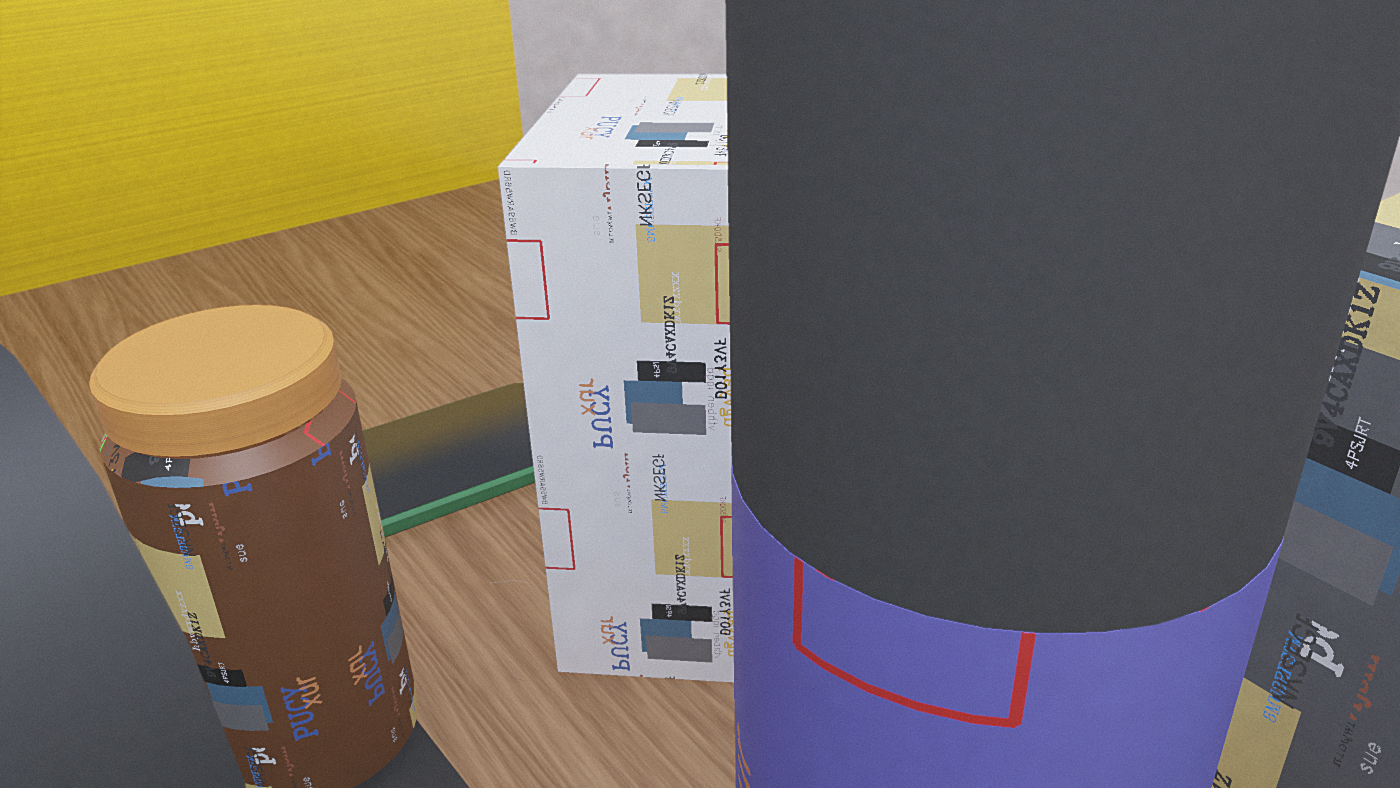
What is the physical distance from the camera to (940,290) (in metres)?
0.127

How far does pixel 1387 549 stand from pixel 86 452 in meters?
0.489

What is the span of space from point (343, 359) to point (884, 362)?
0.472 m

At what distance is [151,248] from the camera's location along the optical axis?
2.236 ft

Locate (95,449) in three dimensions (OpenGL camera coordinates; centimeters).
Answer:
(-26.9, -2.5, -49.0)

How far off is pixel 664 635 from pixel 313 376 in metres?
0.141

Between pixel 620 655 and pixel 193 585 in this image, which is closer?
pixel 193 585

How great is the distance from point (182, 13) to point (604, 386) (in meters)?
0.487

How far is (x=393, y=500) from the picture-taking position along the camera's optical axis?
0.435 meters

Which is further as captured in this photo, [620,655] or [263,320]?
[620,655]

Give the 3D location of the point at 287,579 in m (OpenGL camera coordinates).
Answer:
(-0.102, -0.046, -0.274)

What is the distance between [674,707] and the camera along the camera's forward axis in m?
0.346

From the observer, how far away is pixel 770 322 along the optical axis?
149 mm

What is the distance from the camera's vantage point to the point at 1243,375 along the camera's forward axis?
13.0cm

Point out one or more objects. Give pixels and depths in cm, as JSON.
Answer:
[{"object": "box", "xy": [629, 369], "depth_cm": 30.1}]

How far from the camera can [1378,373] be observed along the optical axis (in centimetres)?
23.1

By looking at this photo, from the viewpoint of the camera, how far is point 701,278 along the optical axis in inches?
11.25

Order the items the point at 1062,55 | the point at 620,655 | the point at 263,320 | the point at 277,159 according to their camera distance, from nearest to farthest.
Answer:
the point at 1062,55 → the point at 263,320 → the point at 620,655 → the point at 277,159
